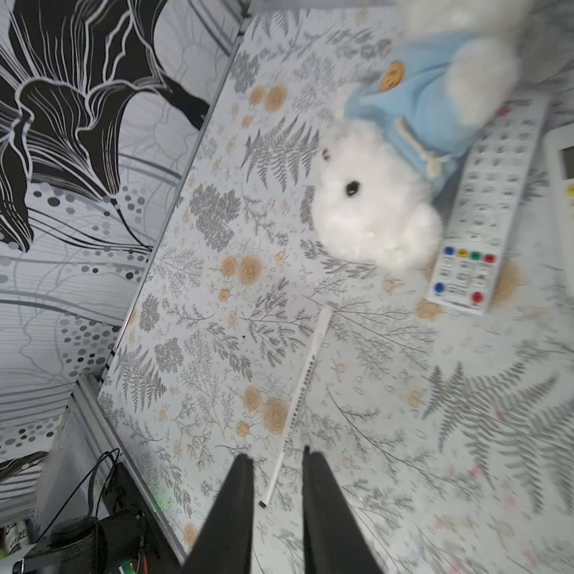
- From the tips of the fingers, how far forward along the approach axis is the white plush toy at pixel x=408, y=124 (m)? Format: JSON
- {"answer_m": 0.216}
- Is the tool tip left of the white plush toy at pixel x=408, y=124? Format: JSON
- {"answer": true}
